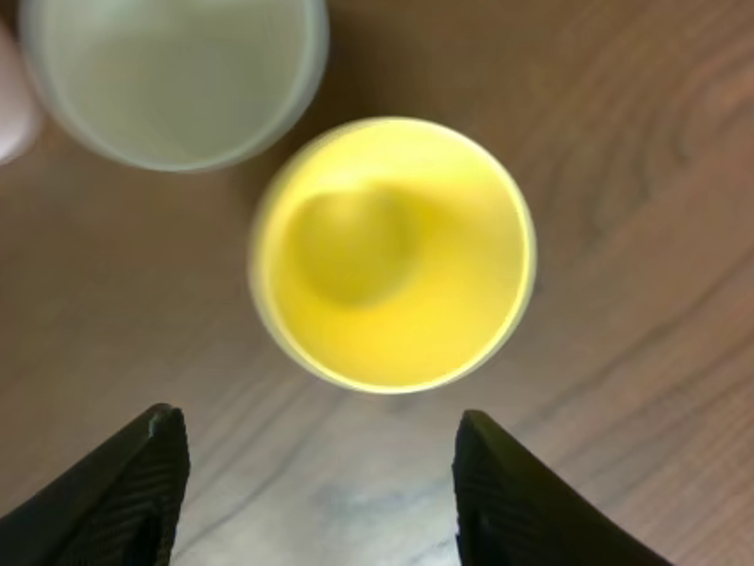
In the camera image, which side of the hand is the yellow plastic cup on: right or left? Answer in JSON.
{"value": "right"}

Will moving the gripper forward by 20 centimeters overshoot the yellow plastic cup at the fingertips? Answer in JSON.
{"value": true}

